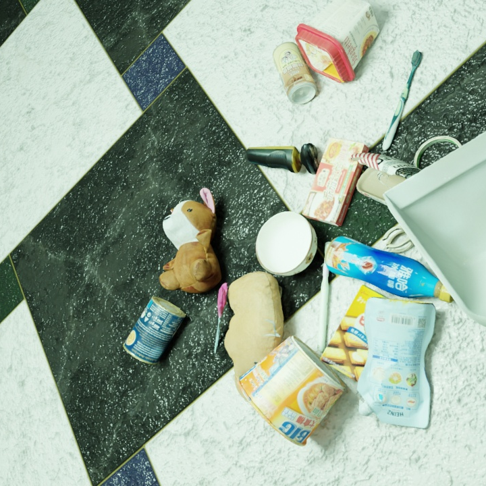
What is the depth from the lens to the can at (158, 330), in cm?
119.4
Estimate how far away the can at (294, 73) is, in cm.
120.2
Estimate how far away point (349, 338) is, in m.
0.969
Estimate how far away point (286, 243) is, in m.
1.066
